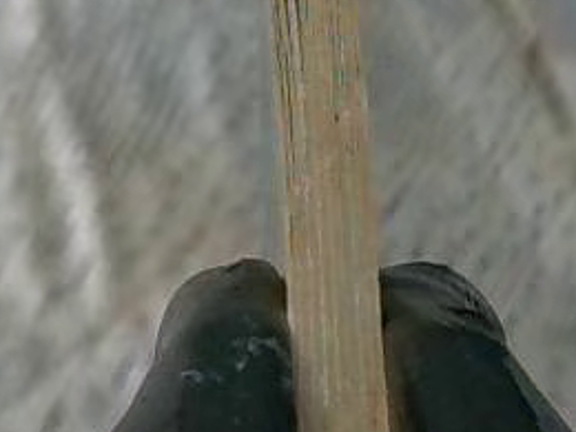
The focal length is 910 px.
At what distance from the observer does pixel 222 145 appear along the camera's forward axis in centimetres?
36.9

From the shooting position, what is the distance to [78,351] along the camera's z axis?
0.277 m

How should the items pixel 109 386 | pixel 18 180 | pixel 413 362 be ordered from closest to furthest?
pixel 413 362, pixel 109 386, pixel 18 180

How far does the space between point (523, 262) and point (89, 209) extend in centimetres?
19.1

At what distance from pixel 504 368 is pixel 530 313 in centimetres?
31.5

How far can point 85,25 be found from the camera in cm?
39.1

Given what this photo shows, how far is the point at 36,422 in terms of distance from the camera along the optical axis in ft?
0.840

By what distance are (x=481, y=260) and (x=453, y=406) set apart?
12.89 inches

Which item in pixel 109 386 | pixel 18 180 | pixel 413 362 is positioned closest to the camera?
pixel 413 362

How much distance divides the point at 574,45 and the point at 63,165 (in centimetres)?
28.9

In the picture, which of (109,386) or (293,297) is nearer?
(293,297)

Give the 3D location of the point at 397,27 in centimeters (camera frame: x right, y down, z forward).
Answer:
(5.9, -10.2, 49.4)

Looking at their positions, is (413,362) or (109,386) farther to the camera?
(109,386)

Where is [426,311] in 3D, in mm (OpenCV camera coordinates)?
(12, 8, 77)

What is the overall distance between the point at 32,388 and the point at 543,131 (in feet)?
1.040

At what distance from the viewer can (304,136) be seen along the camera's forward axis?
0.276ft

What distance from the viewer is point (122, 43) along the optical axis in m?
0.392

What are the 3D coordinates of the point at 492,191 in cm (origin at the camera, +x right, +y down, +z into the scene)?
(9.5, -1.1, 42.3)

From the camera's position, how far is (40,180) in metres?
0.320

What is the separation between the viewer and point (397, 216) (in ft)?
1.258

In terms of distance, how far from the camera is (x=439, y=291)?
8.3 centimetres
